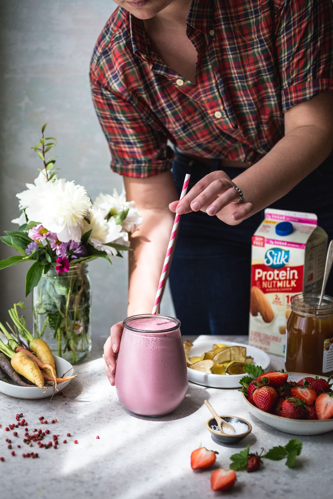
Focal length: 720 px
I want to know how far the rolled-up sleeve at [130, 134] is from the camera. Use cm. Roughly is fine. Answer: Depth: 120 cm.
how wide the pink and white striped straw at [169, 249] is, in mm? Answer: My estimate is 5 mm.
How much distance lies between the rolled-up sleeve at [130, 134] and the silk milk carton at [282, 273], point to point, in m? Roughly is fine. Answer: It comes to 0.35 m.
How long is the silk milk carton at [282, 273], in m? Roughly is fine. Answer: 0.21 m end to end.
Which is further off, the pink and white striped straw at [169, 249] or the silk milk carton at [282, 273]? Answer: The silk milk carton is deeper.
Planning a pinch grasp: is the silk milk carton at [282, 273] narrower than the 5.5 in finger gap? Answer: yes
